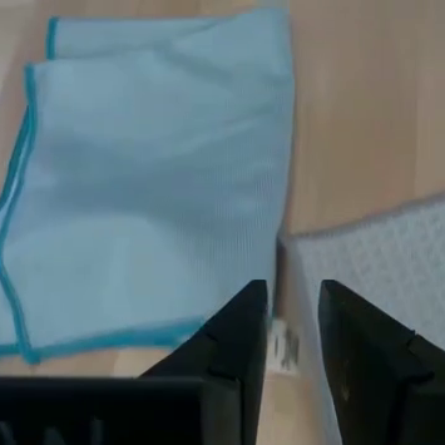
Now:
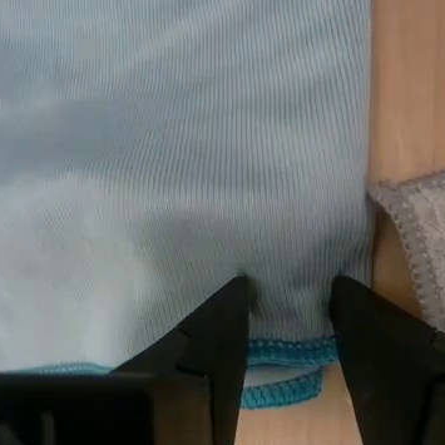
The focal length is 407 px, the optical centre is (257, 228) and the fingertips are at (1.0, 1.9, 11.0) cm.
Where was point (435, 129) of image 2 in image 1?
[317, 208]
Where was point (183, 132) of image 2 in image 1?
[185, 198]
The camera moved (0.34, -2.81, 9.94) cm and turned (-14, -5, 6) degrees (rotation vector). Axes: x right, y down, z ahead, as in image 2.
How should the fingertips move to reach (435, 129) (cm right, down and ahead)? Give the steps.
Match in image 1: (317, 208)
Lens distortion: small
Without the rotation = (317, 208) rotated by (14, 5, -6) degrees = (350, 95)
Shift in x = 350 - 435 = -85 px
Pixels from centre = 350 - 257 = 93 px
Depth = (focal length * move right - pixels from centre * move ahead) / shift = (407 * 0.34 - 93 * 9.94) / (-85) = (138.38 - 924.42) / (-85) = -786.04 / (-85) = 9.2 cm
Right of the camera = (x - centre x) * depth / focal length = (435 - 257) * 9.2 / 407 = 4.0 cm
Down from the camera = (y - centre y) * depth / focal length = (129 - 228) * 9.2 / 407 = -2.2 cm
Offset = (right, down, depth) - fingertips = (4.0, -2.2, 9.2) - (1.0, 1.9, 11.0) = (3.0, -4.1, -1.8) cm
Would closing now pinch that exact spot? no
